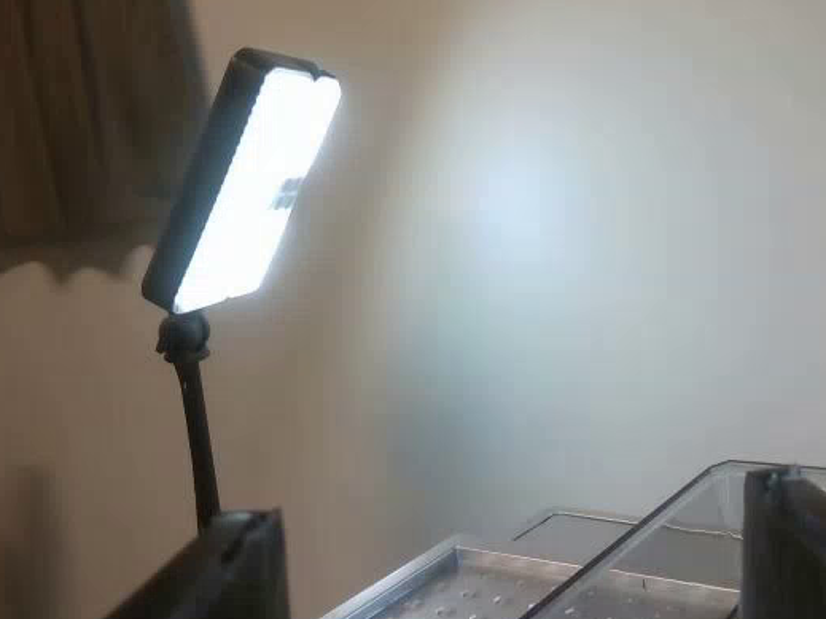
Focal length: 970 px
the lit light panel longest dimension = 0.3m
shallower of the lit light panel and the dark curtain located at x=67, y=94 = The lit light panel
